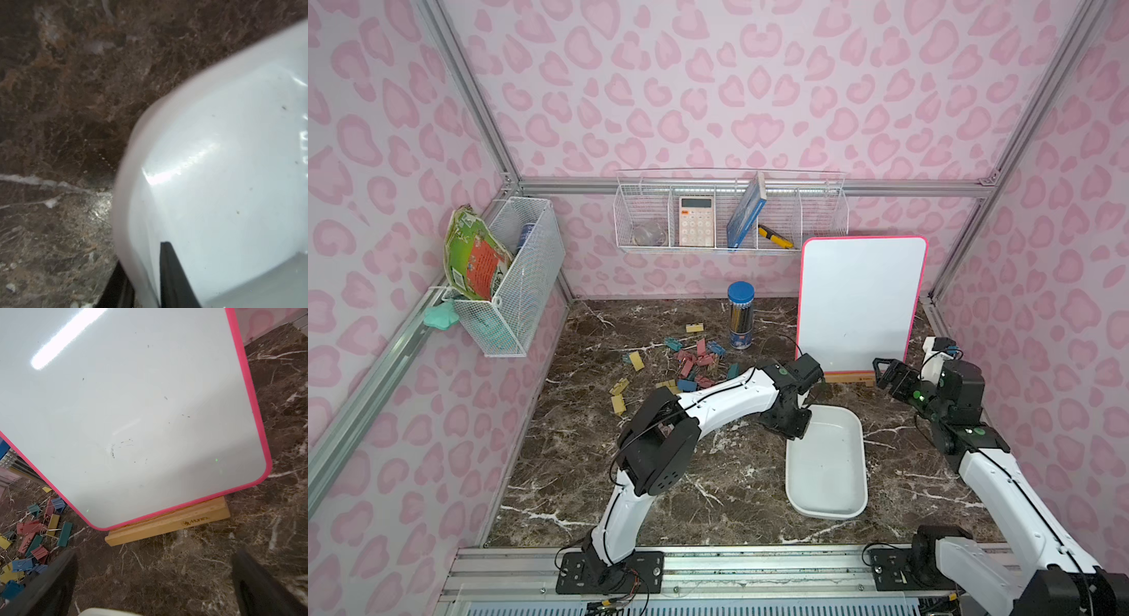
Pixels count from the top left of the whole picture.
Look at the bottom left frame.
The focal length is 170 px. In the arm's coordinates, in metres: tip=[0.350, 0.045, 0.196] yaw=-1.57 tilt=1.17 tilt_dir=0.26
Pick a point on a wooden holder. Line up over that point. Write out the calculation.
Wooden holder: at (168, 521)
Going straight down, the gripper lands at: (225, 583)
Offset right in the image ≈ -0.045 m
Offset up in the image ≈ 0.064 m
Image right, in the arm's axes = (cos(yaw), sin(yaw)) = (cos(-1.57), sin(-1.57)) = (0.001, -1.000)
Image up, in the arm's axes = (-sin(yaw), cos(yaw)) = (1.000, 0.001)
Move = offset right × image right + offset up × image up = -0.045 × (0.001, -1.000) + 0.064 × (1.000, 0.001) = (0.064, 0.045) m
Target = tip + move = (0.350, 0.045) + (0.064, 0.045) = (0.414, 0.090) m
Distance to move = √(0.064² + 0.045²) = 0.078 m
Lined up before the move (within 0.02 m)? 0.078 ≥ 0.02, so no
